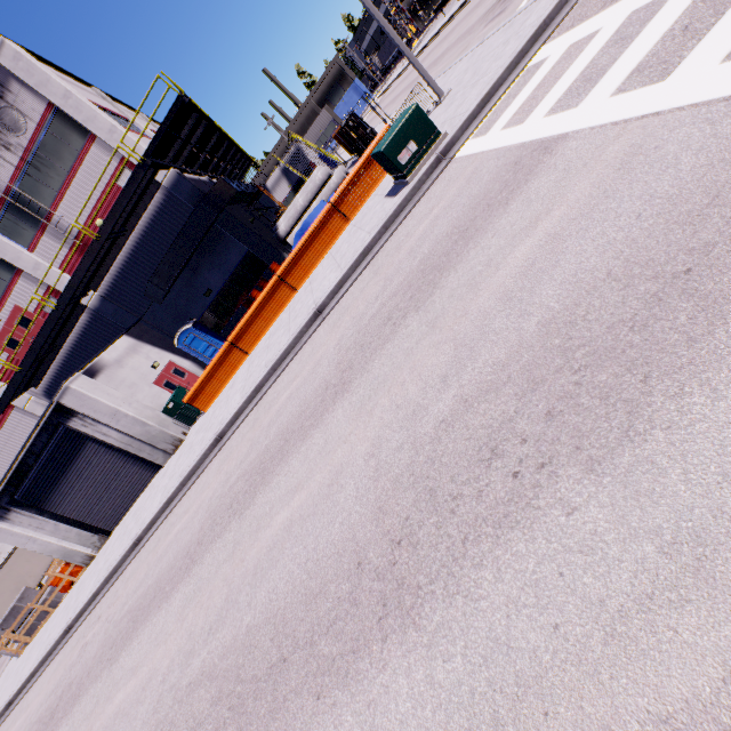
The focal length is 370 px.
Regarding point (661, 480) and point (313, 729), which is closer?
point (661, 480)

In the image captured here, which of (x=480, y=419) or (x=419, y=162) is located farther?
(x=419, y=162)

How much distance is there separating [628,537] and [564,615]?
1.91ft

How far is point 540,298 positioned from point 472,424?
148cm

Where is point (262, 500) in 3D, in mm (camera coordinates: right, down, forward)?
(-1824, 2388, 6449)

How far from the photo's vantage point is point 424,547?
10.4 ft

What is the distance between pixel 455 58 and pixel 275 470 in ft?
67.6

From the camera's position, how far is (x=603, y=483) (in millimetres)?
2340

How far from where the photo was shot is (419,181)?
30.3 ft

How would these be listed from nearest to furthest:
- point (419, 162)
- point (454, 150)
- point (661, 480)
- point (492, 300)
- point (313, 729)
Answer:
point (661, 480)
point (313, 729)
point (492, 300)
point (454, 150)
point (419, 162)

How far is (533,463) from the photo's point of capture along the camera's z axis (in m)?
2.79

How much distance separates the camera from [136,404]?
613 inches

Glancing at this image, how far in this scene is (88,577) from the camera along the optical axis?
15906 millimetres

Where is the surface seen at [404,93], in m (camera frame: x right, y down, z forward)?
(3.02, -20.87, 28.00)

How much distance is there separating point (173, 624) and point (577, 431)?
7542mm

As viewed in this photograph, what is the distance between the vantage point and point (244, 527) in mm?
6402

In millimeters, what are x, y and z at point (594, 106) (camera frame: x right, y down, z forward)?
(3125, -3531, 4988)

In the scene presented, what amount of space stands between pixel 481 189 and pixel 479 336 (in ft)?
12.0

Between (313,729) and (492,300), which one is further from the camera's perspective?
(492,300)

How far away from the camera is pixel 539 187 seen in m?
4.95

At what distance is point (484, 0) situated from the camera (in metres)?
20.9

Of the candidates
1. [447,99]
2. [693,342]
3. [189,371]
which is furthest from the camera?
[189,371]

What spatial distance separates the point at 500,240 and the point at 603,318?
7.75 feet
